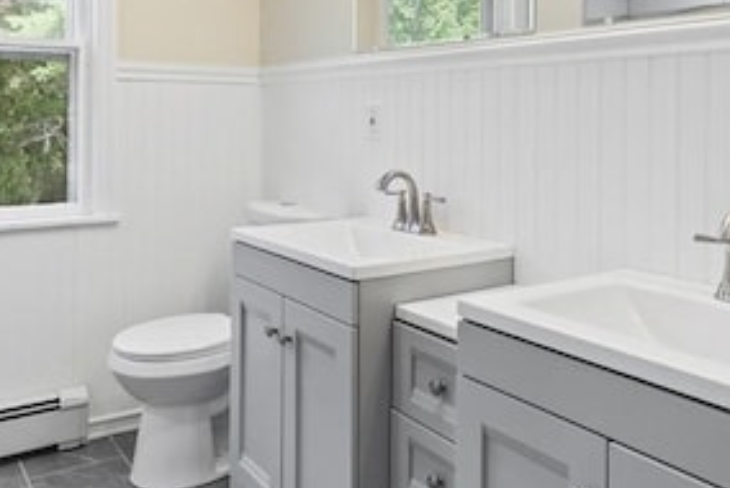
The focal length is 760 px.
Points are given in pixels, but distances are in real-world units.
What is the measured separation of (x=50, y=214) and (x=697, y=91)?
2195 millimetres

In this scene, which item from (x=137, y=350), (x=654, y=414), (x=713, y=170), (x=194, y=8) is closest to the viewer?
(x=654, y=414)

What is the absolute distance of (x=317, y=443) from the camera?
6.05 ft

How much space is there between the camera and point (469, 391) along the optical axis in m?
1.40

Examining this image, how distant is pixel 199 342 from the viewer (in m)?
2.44

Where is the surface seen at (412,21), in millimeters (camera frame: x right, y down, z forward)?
(141, -666, 2188)

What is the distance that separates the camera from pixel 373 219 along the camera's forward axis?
242cm

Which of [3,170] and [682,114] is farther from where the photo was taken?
[3,170]

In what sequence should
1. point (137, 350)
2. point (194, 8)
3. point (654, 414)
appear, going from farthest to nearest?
1. point (194, 8)
2. point (137, 350)
3. point (654, 414)

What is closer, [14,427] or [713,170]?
[713,170]

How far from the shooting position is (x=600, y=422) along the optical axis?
117cm

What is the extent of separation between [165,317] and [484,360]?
186 centimetres

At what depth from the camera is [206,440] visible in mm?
2550

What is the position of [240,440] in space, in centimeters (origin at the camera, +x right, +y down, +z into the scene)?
(-35, 53, 221)

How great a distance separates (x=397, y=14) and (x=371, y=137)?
0.40 meters

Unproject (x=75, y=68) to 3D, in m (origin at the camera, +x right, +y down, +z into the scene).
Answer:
(-1.08, -0.66, 2.72)

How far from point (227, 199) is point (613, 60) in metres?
1.80

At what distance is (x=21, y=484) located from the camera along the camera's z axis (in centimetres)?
251

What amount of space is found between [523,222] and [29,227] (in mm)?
1718

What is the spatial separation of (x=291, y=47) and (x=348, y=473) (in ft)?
5.43

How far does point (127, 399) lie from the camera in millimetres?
2906

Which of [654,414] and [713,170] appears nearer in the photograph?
[654,414]

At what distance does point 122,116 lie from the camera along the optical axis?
9.01ft
